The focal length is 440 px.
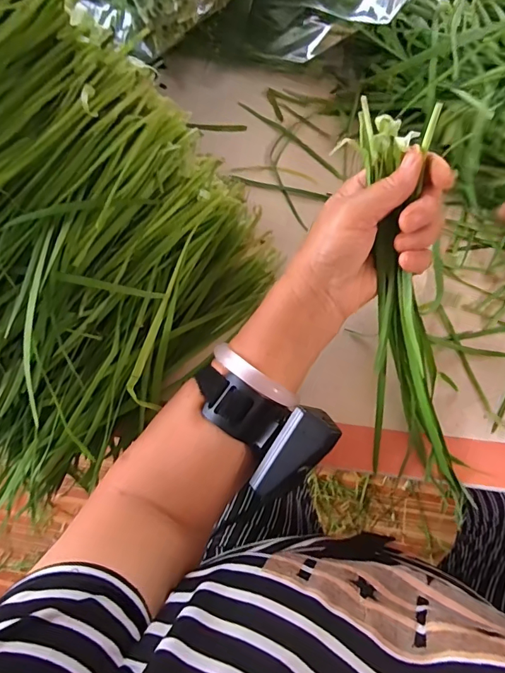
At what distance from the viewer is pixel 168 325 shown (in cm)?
35.0

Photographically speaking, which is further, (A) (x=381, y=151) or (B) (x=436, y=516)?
(B) (x=436, y=516)

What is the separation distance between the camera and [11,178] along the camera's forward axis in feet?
0.960

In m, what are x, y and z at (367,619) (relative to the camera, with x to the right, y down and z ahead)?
(0.066, 0.161, 0.237)

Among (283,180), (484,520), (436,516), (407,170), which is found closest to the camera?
(407,170)

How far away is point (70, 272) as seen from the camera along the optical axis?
12.29 inches

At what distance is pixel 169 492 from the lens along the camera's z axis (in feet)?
0.954

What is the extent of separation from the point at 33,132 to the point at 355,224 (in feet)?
0.689

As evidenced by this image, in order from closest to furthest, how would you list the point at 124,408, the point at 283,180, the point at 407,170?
the point at 407,170
the point at 124,408
the point at 283,180

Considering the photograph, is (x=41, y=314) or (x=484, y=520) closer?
(x=41, y=314)

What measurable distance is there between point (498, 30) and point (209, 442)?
44.0cm

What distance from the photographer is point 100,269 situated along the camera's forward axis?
32.9 cm

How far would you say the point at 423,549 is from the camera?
3.108ft

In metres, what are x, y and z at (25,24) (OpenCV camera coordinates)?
(-0.129, -0.177, 0.271)

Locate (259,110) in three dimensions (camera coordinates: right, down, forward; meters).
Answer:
(0.008, -0.226, 0.462)

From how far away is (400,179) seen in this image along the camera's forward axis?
29.0 centimetres

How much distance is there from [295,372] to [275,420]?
0.039 metres

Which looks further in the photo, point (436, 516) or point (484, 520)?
point (436, 516)

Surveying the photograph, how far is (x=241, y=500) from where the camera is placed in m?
0.521

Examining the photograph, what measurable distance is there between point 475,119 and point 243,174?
8.10 inches

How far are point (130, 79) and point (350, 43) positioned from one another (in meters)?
0.260

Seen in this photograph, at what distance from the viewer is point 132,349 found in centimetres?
34.5

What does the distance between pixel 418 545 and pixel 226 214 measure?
0.909 meters
